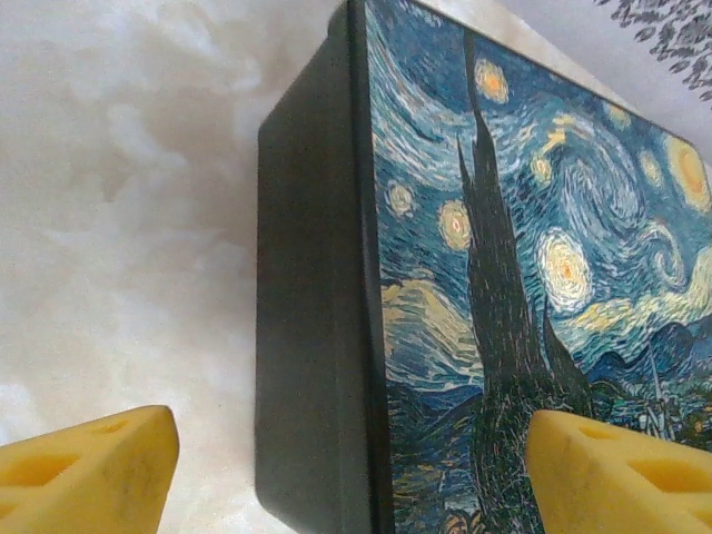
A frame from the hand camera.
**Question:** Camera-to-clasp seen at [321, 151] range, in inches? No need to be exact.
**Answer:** not in the image

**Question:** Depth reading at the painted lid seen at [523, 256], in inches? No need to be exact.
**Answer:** 6

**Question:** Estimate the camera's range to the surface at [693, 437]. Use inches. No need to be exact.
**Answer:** 7

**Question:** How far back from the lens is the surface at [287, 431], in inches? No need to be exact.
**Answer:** 6

